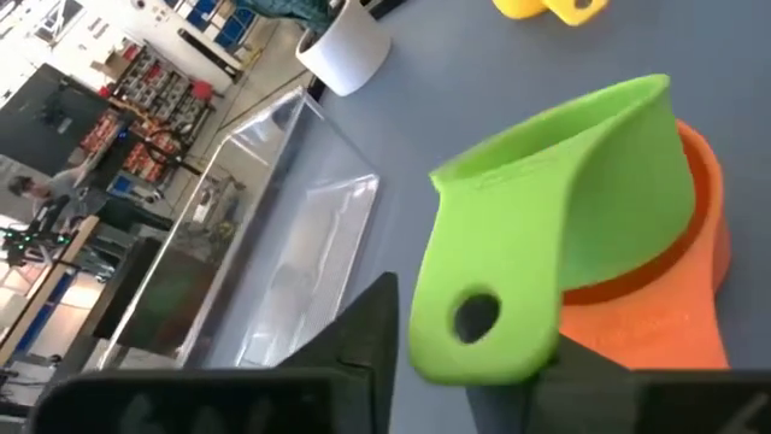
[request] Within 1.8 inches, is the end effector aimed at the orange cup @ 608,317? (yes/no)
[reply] no
